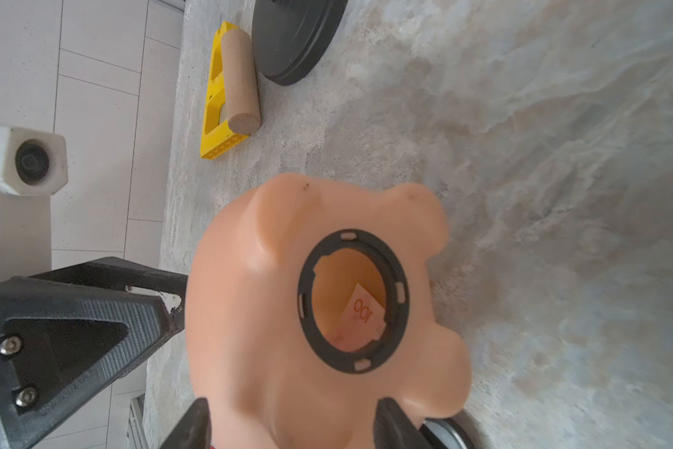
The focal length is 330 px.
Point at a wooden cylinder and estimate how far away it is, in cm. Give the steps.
Location: (243, 107)
Edge pixels: (234, 28), (244, 134)
Size in the image = sqrt((244 - 234)^2 + (134 - 28)^2) = 106 px
Real size: about 9.9 cm
Depth = focal length * real size / size in the image = 330 * 9.9 / 106 = 30.8 cm
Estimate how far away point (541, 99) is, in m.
0.13
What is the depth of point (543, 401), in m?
0.12
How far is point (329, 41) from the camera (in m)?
0.23
